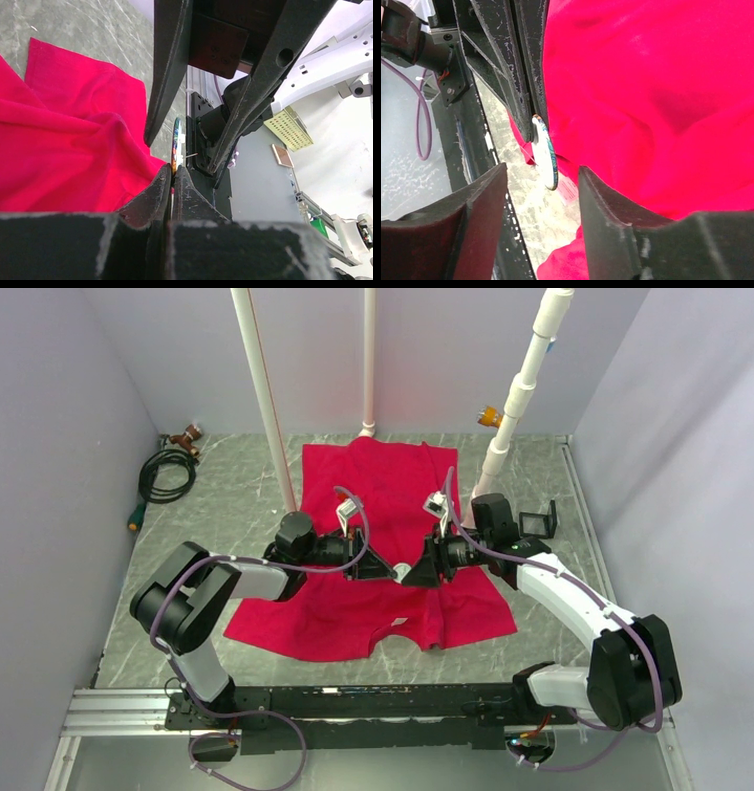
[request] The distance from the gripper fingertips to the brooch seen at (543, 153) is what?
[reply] About 16 millimetres from the brooch seen at (543, 153).
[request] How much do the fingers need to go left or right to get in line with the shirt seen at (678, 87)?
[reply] Roughly 132 millimetres to the right.
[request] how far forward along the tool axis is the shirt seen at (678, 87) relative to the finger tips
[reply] 118 millimetres or so.
